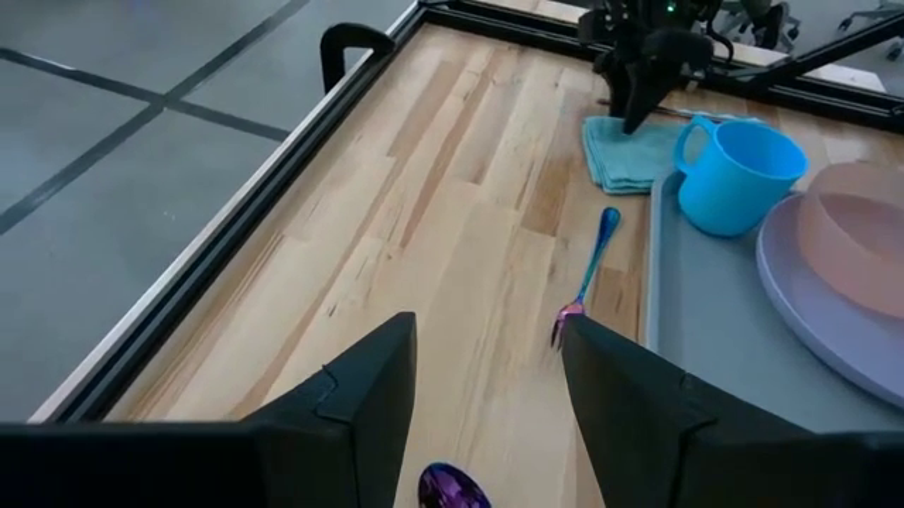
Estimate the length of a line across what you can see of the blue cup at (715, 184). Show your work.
Actual size ≈ 11.5 cm
Opposite edges: (688, 218), (765, 125)
Size in pixels = √((765 − 688)² + (218 − 125)²) = 121 px
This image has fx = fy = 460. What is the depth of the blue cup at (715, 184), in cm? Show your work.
Depth = focal length × actual size ÷ size in pixels = 460 × 11.5 ÷ 121 = 43.7 cm
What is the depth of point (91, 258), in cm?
137.4
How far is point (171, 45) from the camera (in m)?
2.18
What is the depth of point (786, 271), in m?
0.45
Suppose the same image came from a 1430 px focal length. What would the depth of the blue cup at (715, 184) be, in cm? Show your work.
Depth = focal length × actual size ÷ size in pixels = 1430 × 11.5 ÷ 121 = 135.9 cm
